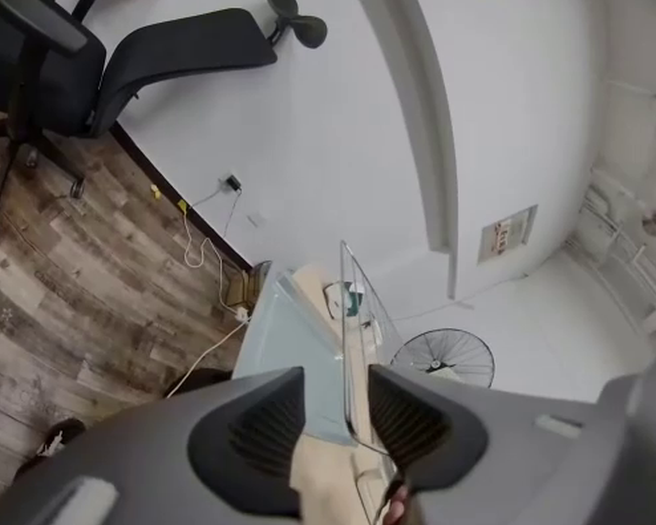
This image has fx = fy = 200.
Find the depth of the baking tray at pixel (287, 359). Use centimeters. 25.8
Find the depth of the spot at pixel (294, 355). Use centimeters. 27.8
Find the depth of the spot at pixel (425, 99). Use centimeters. 75.2
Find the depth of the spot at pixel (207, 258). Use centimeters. 109.7
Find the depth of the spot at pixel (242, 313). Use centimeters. 105.1
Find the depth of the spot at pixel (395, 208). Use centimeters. 116.8
